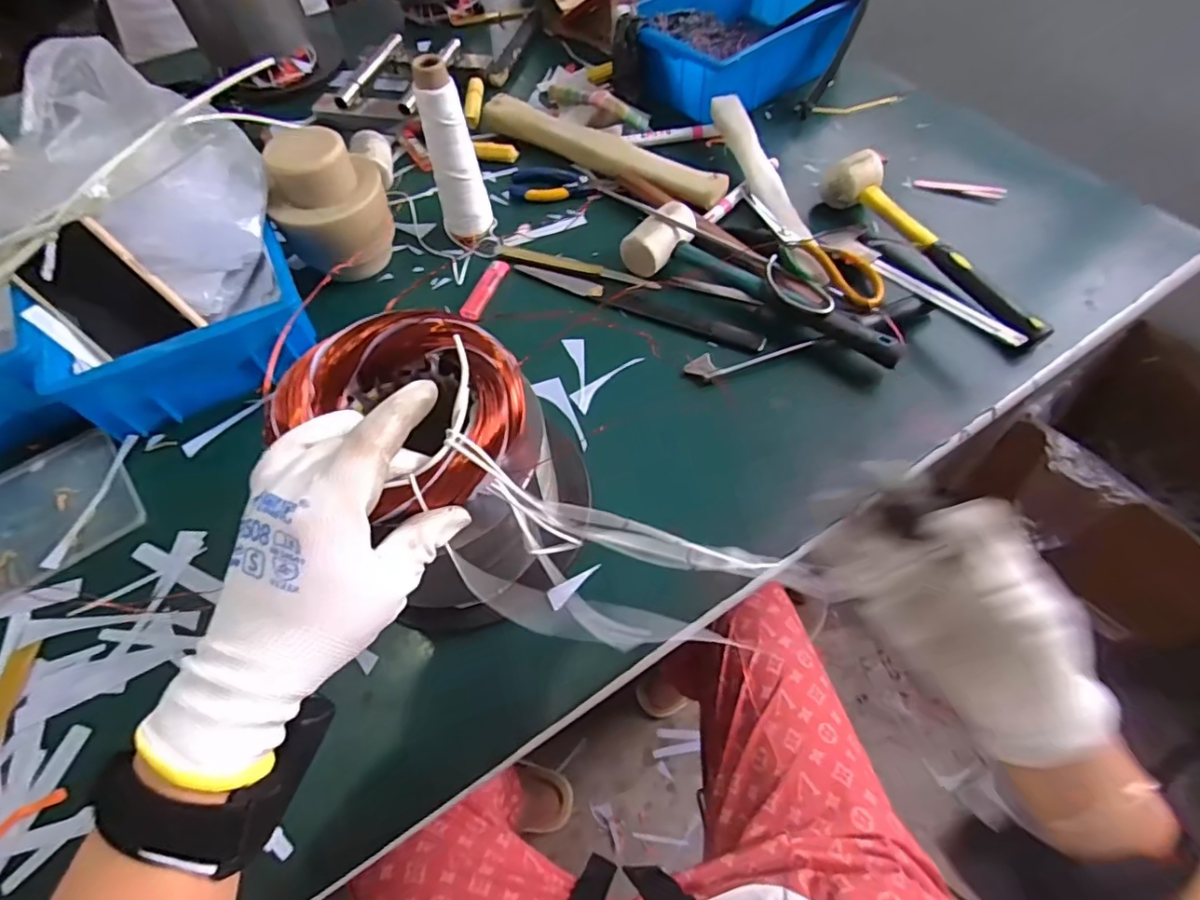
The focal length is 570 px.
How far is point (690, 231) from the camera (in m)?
0.53
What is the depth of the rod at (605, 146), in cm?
68.3
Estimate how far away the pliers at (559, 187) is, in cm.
66.6
